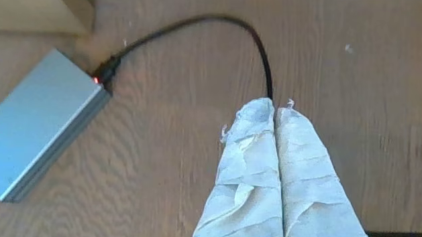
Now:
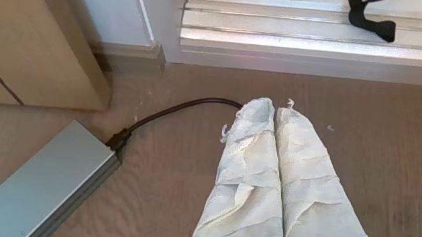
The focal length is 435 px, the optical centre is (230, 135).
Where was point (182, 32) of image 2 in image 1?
out of view
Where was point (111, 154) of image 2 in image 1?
[99, 88]
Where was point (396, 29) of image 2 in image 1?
out of view
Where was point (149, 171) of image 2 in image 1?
[144, 104]
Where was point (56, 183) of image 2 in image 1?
[40, 123]
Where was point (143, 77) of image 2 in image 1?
out of view
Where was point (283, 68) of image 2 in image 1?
out of view
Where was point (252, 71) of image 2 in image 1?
out of view
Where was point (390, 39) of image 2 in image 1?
out of view
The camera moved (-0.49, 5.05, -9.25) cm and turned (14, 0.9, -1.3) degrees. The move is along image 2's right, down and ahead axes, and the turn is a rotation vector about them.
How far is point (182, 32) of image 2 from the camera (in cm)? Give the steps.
Match in image 1: out of view, so can't triangulate
Estimated depth ≈ 81.9 cm
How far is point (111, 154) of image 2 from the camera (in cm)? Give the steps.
Match in image 1: (99, 88)
Lens distortion: small
Without the rotation = (99, 88) rotated by (-14, -0.9, 1.3) degrees = (91, 192)
Parallax in y = 192 - 154 = 38 px
Pixels from centre = 192 - 135 = 57 px
Depth = (focal length * move down - pixels from centre * move ahead) / parallax = (435 * 5.05 - 57 * (-9.25)) / 38 = (2196.75 - (-527.25)) / 38 = 2724 / 38 = 71.7 cm
